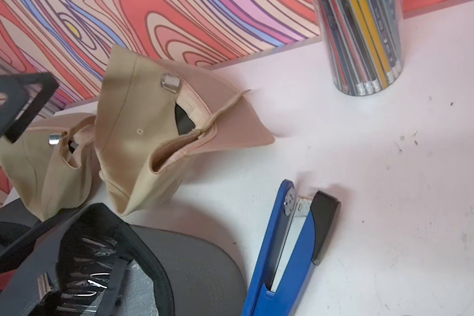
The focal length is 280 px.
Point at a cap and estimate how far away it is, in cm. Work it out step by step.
Pixel: (173, 112)
Edge pixels: (95, 145), (221, 79)
Apparent size = sqrt((221 - 95)**2 + (145 - 79)**2) = 142 px
Actual size ~ 18.1 cm
Depth = focal length * actual size / apparent size = 280 * 18.1 / 142 = 35.7 cm
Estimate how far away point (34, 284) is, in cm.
25.9
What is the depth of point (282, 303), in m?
0.254
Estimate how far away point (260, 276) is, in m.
0.265
